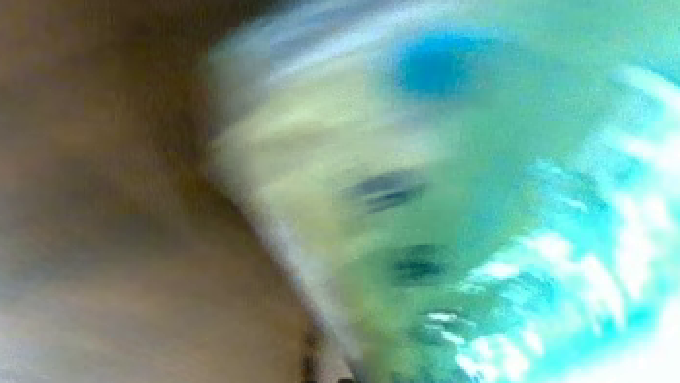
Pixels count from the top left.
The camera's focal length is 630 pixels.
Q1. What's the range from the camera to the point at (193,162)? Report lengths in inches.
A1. 3.0 in

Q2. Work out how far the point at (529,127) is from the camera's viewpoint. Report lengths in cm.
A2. 9.0 cm

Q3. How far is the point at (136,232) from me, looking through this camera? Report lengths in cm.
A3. 7.8 cm

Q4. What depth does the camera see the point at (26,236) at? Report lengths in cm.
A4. 7.3 cm

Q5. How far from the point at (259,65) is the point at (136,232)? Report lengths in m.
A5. 0.026 m

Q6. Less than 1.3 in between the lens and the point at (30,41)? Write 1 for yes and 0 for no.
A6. 0

